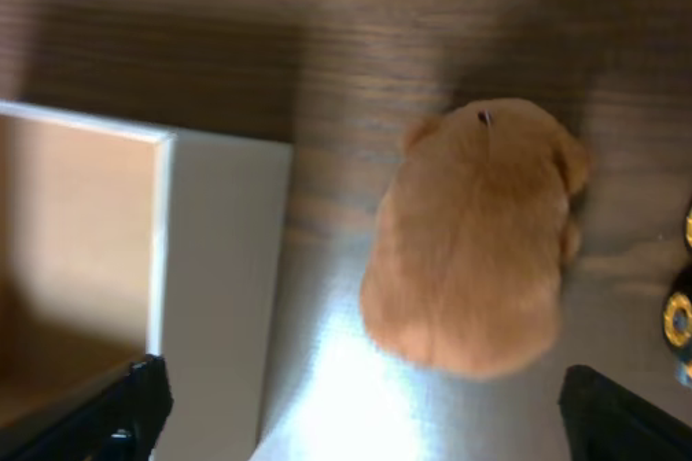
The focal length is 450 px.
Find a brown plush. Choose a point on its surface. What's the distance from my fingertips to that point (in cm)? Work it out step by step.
Where the fingertips would meet: at (360, 396), depth ~ 9.5 cm
Brown plush: at (477, 242), depth ~ 14.2 cm
Forward = object depth - fingertip depth = 14.2 - 9.5 = 4.7 cm
Right of the fingertips ~ 3.7 cm
Down from the fingertips ~ -3.2 cm
Total distance = sqrt(forward**2 + right**2 + down**2) = sqrt(4.7**2 + 3.7**2 + (-3.2)**2) = 6.8 cm
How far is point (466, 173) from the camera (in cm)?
14.5
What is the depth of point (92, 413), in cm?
7.1
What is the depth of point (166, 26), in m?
0.242
